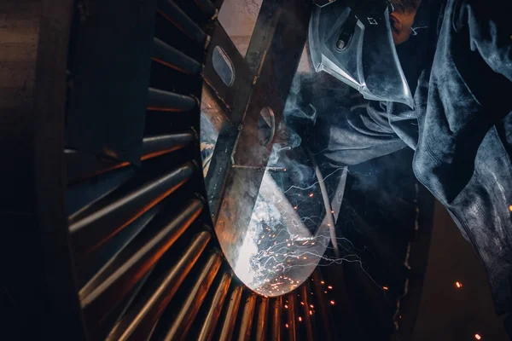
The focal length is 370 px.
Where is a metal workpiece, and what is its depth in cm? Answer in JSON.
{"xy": [133, 264], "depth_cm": 88.5}
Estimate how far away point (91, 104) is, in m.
0.76
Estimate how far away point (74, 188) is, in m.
0.79
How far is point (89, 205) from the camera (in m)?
0.82
